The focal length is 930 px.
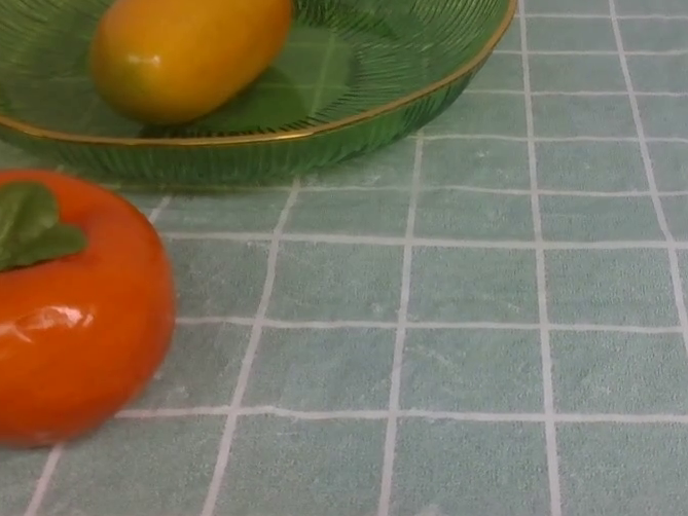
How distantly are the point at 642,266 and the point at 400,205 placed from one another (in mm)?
97

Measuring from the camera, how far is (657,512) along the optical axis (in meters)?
0.248

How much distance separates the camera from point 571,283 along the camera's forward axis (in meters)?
0.326

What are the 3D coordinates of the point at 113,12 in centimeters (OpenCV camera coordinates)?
(-8.7, -9.4, 38.3)

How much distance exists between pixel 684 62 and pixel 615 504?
0.272 metres

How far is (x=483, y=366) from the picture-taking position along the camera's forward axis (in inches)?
11.69

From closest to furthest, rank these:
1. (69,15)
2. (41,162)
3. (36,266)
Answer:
(36,266), (41,162), (69,15)

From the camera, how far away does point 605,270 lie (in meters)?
0.330

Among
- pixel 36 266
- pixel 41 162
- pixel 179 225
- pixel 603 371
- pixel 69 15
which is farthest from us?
pixel 69 15

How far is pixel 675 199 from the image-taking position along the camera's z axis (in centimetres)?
36.0

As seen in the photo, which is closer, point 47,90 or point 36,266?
point 36,266

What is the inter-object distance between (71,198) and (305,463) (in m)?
0.103

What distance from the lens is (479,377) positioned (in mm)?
293

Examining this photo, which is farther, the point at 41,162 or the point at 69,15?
the point at 69,15

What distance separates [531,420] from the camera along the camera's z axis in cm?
27.7

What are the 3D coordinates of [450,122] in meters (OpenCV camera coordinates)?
(0.047, -0.060, 0.414)

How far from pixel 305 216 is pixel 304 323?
0.198 feet

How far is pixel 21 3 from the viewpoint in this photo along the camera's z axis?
46.5 cm

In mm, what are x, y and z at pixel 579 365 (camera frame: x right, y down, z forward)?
(76, 35, 293)

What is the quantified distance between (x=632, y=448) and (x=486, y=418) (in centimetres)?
4.5

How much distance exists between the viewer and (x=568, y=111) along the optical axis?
16.41 inches

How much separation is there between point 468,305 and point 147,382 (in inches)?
4.22

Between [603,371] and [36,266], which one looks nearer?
[36,266]
